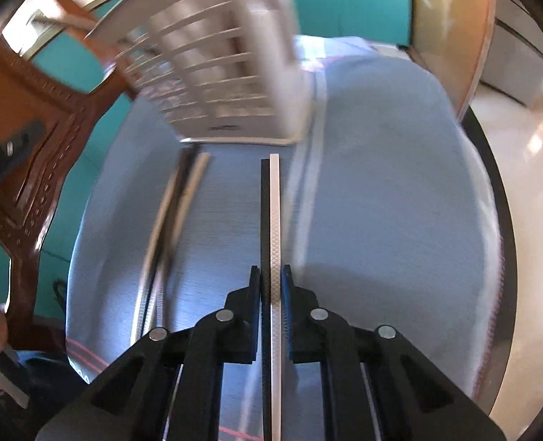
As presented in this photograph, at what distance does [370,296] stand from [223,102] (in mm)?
157

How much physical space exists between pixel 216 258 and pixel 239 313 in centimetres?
6.4

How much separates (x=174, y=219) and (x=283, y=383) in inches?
5.53

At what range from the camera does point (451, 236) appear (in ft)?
0.340

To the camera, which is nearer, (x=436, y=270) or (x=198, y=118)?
(x=436, y=270)

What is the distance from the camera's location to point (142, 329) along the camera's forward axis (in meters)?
0.132

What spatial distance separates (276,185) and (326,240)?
0.051m

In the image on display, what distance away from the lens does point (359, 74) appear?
6.35 inches

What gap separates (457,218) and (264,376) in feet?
0.509

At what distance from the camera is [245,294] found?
0.096 meters

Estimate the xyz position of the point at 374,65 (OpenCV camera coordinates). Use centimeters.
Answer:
(10.0, -15.0, 15.6)

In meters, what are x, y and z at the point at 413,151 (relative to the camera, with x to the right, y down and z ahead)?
(0.103, -0.050, 0.129)

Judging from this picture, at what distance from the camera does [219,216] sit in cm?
15.4

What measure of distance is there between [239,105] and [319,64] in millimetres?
123

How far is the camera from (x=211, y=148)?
0.184 meters

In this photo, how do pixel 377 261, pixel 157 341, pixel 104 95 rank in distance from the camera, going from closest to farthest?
1. pixel 157 341
2. pixel 377 261
3. pixel 104 95

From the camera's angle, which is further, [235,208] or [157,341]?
[235,208]

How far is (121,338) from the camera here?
5.15 inches

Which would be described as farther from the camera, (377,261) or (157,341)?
(377,261)

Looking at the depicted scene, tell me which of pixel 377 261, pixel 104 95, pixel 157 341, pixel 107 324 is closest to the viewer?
pixel 157 341

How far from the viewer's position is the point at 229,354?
6.7 centimetres

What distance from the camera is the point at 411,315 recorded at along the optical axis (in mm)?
96

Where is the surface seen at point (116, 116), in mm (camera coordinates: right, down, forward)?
(-643, -428, 664)
